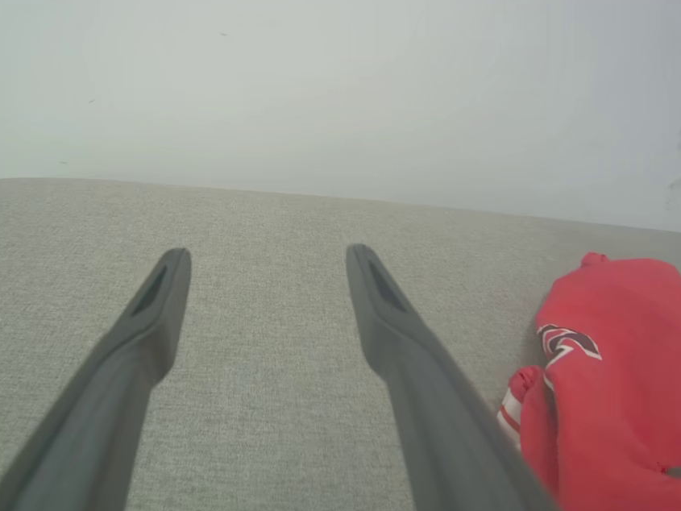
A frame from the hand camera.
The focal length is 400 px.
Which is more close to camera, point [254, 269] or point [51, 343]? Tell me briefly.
Going with point [51, 343].
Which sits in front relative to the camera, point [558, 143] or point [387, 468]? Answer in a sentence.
Point [387, 468] is nearer the lens.
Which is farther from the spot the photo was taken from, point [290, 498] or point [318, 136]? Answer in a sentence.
Point [318, 136] is the more distant one.
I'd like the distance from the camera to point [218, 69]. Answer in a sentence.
That's 566 mm.
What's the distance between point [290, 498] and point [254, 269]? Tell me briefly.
174 mm or so.
